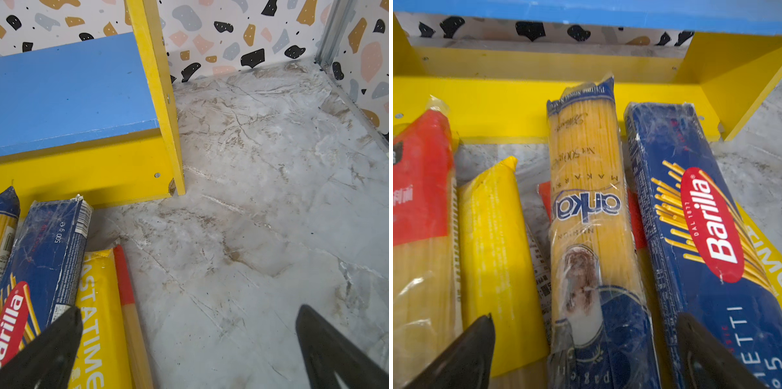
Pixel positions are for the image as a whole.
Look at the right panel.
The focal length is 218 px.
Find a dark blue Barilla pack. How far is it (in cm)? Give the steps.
Position in the image: (700, 219)
Edges: (654, 274), (748, 235)
Span in pixels = √((748 − 654)² + (274 − 235)²) = 102 px
Real span ≈ 7.3 cm
Depth = focal length × real span / span in pixels = 218 × 7.3 / 102 = 15.6 cm
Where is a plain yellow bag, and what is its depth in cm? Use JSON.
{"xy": [495, 256], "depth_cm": 15.7}
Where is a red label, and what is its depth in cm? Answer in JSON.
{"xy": [408, 202], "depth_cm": 15.5}
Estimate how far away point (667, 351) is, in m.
0.148
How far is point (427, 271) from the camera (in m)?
0.138
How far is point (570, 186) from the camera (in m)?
0.172
